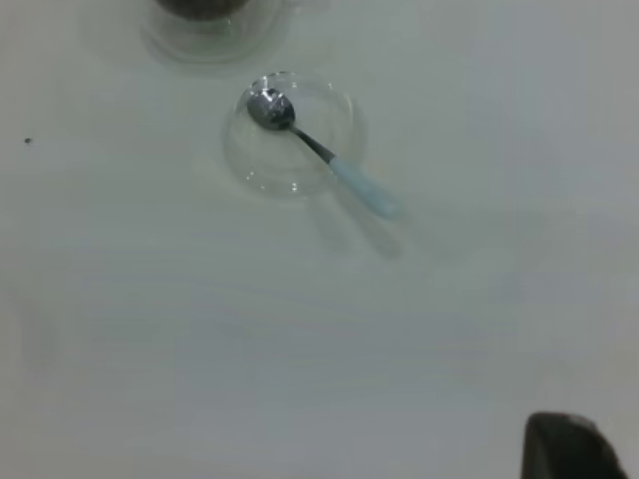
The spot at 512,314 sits 50.3 cm from the camera.
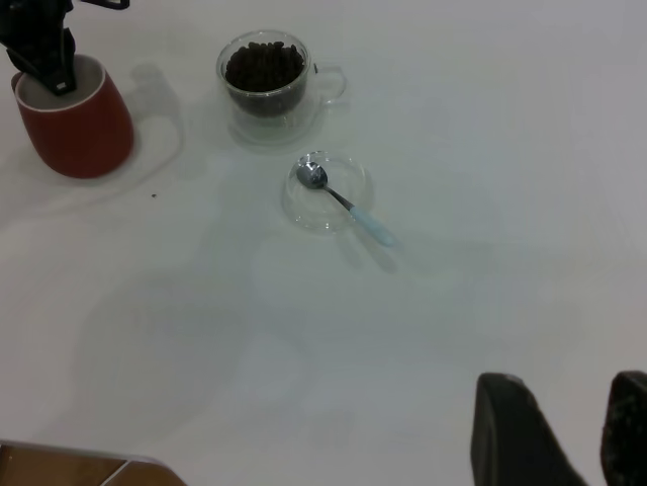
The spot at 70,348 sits 50.4 cm from the camera.
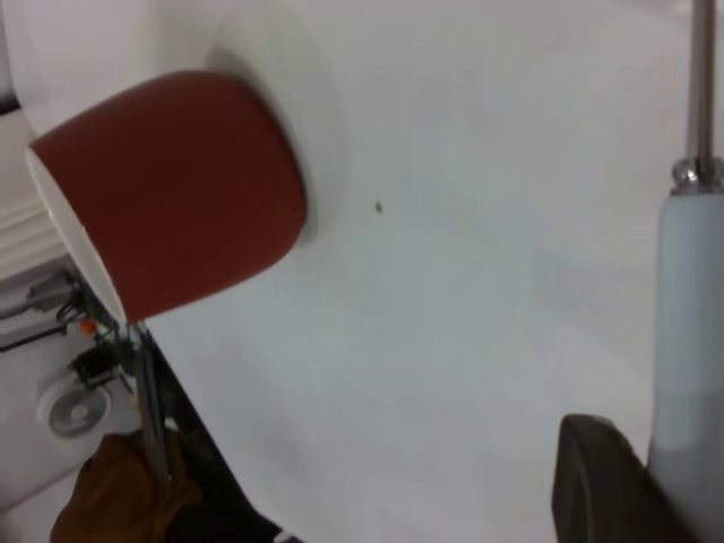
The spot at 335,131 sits 24.9 cm from the camera.
